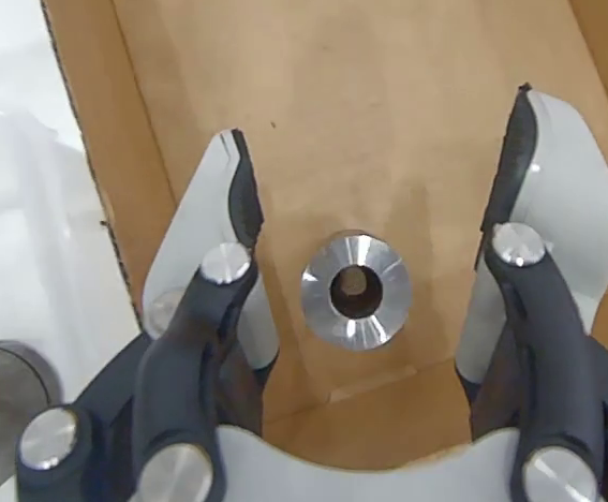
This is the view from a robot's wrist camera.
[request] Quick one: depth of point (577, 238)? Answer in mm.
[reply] 91 mm.
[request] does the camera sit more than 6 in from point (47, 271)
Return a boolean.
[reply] True
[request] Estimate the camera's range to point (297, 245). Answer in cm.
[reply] 22.8 cm.
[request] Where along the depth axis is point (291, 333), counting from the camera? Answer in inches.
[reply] 9.2 in.
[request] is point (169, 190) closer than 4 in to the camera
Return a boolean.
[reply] False
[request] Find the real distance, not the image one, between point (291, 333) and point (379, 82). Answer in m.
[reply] 0.114 m.
